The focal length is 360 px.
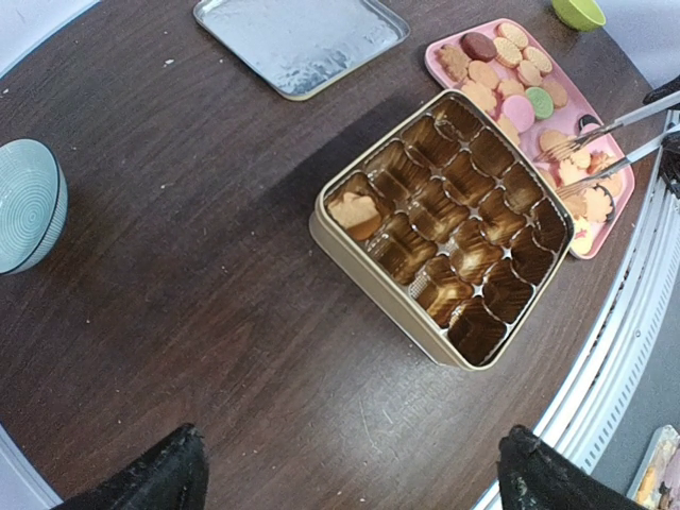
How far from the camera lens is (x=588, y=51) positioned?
456 mm

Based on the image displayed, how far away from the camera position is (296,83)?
1.025 ft

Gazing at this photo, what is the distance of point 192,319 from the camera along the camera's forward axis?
10.25 inches

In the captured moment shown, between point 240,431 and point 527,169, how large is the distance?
1.099ft

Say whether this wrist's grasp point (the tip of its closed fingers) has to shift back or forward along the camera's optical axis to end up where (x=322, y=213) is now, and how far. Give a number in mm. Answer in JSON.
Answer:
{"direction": "forward", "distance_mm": 146}

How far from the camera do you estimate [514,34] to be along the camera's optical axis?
1.274 feet

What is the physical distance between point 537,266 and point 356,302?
0.544ft

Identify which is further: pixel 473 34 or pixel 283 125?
pixel 473 34

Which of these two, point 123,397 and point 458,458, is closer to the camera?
point 123,397

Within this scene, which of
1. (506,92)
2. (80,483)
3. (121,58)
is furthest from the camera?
(506,92)

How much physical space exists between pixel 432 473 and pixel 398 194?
0.250 metres

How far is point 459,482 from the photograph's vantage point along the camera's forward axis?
0.925 feet

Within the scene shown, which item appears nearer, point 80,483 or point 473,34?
point 80,483

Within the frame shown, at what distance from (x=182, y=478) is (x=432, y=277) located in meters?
0.248

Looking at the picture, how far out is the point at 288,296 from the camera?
0.280 metres

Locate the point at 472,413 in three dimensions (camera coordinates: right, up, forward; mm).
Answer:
(113, -136, 296)

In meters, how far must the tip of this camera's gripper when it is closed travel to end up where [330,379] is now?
0.187

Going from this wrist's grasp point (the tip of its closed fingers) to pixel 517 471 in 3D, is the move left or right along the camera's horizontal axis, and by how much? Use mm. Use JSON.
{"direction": "right", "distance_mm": 45}

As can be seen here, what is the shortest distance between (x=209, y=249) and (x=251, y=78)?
6.81 inches

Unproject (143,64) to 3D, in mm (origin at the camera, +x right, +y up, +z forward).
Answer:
(-210, 206, 285)

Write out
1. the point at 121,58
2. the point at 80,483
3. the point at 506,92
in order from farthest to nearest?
the point at 506,92, the point at 121,58, the point at 80,483

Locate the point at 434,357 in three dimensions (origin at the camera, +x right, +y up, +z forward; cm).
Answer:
(7.1, -7.7, 28.7)

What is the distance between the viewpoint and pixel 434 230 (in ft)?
0.997

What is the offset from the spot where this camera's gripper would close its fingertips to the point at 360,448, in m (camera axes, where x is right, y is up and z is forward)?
(0.008, -0.099, 0.177)

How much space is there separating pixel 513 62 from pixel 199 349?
0.474 metres

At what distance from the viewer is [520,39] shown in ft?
1.273

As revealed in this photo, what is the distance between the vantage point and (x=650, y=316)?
373 millimetres
